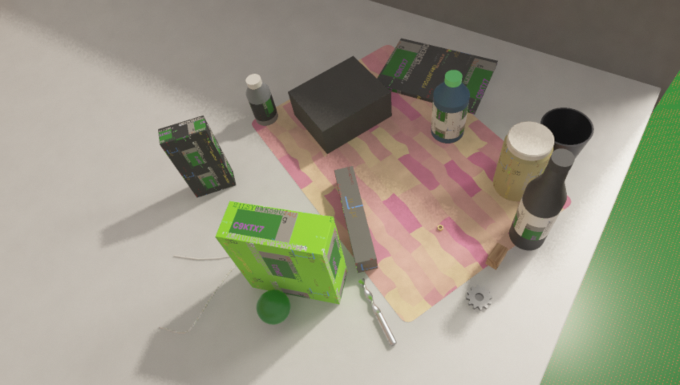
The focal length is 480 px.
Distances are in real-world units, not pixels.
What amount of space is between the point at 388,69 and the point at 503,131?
293mm

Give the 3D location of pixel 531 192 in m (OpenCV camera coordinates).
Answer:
(0.286, -0.001, 0.718)

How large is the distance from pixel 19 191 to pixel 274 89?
23.29 inches

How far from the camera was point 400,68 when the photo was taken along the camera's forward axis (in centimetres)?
108.1

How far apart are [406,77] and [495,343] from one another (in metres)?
0.590

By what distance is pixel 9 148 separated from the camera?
1.104 metres

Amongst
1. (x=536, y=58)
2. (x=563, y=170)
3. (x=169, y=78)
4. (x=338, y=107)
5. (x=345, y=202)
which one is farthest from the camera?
(x=169, y=78)

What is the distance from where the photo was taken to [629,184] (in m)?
1.744

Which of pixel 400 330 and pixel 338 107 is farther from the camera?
pixel 338 107

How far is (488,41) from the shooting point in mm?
1109

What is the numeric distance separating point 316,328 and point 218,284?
0.199m

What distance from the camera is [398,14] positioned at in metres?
1.194

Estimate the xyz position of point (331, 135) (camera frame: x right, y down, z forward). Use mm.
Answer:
(-17, -112, 952)

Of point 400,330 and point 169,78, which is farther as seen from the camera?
point 169,78

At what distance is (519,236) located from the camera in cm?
80.6

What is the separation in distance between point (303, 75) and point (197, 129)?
369mm

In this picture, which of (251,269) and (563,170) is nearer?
(563,170)

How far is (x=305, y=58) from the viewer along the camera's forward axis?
1148 millimetres

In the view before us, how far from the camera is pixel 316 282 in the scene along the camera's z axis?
0.749 m

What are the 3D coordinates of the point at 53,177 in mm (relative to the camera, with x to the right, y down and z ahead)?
(-622, -32, 1042)

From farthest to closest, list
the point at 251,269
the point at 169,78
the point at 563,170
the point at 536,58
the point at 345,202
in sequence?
1. the point at 169,78
2. the point at 536,58
3. the point at 345,202
4. the point at 251,269
5. the point at 563,170

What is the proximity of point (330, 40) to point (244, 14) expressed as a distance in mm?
266

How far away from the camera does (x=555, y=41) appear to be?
103.2cm
